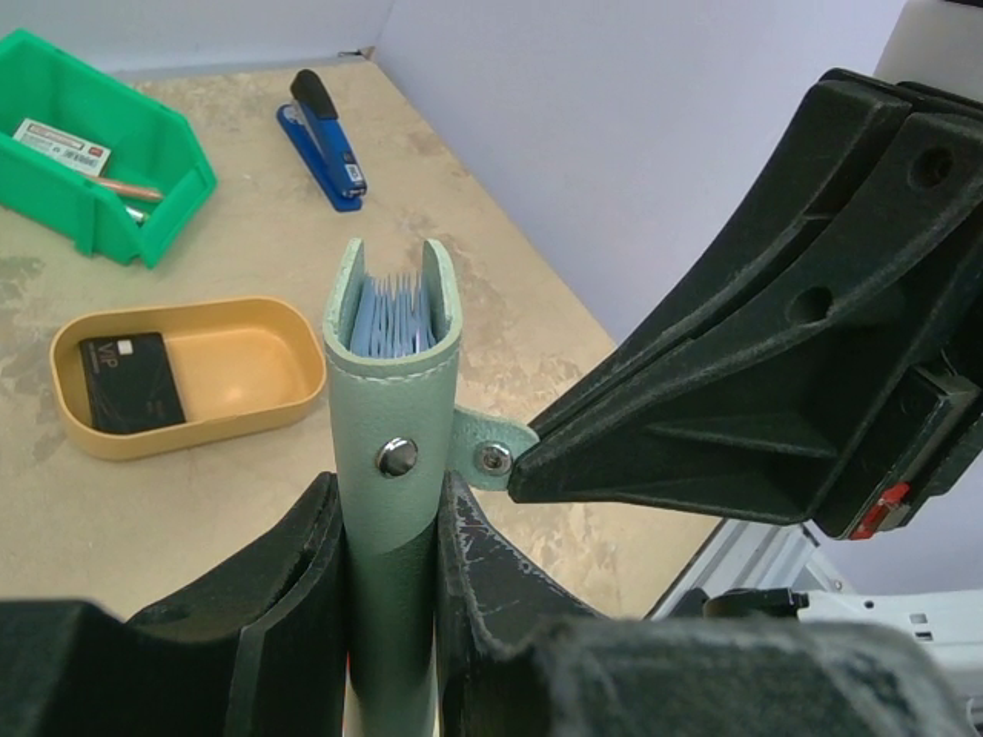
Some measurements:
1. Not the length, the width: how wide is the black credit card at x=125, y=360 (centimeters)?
Around 5.6 centimeters across.
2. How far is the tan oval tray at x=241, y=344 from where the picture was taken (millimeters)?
It's about 542 millimeters away.
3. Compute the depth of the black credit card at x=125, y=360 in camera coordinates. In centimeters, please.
47.1 centimeters or so.
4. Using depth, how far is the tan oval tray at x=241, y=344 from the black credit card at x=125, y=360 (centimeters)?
Looks like 9.6 centimeters.
